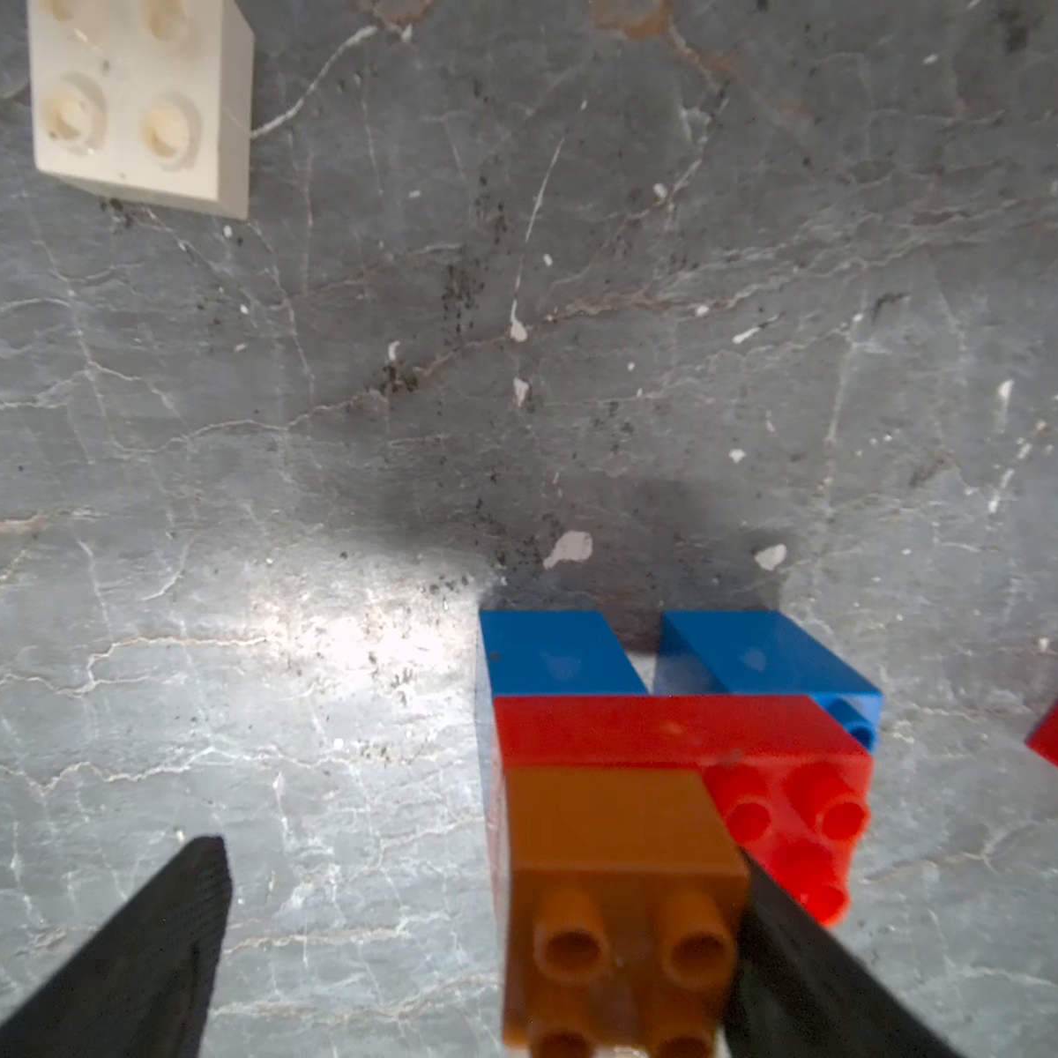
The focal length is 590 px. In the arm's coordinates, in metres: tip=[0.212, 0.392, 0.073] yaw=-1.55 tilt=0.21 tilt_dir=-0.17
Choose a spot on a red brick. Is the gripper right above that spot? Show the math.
Red brick: pixel (665, 733)
Going straight down, the gripper lands at: (477, 868)
Gap right in the picture ≈ 0.033 m
Gap up in the picture ≈ 0.014 m
Picture right, in the arm's axes = (cos(yaw), sin(yaw)) = (cos(-1.55), sin(-1.55)) = (0.021, -1.000)
Picture up, in the arm's axes = (-sin(yaw), cos(yaw)) = (1.000, 0.021)
Move = gap right × picture right + gap up × picture up = 0.033 × (0.021, -1.000) + 0.014 × (1.000, 0.021) = (0.015, -0.033) m
New position = tip + move = (0.212, 0.392) + (0.015, -0.033) = (0.227, 0.359) m
Distance to move = √(0.015² + (-0.033)²) = 0.036 m
Lined up (within 0.02 m)? 0.036 ≥ 0.02, so no
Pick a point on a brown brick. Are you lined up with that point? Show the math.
Brown brick: pixel (619, 862)
Going straight down, the gripper lands at: (477, 868)
Gap right in the picture ≈ 0.018 m
Gap up in the picture ≈ 0.014 m
Picture right, in the arm's axes = (cos(yaw), sin(yaw)) = (cos(-1.55), sin(-1.55)) = (0.021, -1.000)
Picture up, in the arm's axes = (-sin(yaw), cos(yaw)) = (1.000, 0.021)
Move = gap right × picture right + gap up × picture up = 0.018 × (0.021, -1.000) + 0.014 × (1.000, 0.021) = (0.014, -0.018) m
New position = tip + move = (0.212, 0.392) + (0.014, -0.018) = (0.226, 0.374) m
Distance to move = √(0.014² + (-0.018)²) = 0.023 m
Lined up (within 0.02 m)? 0.023 ≥ 0.02, so no
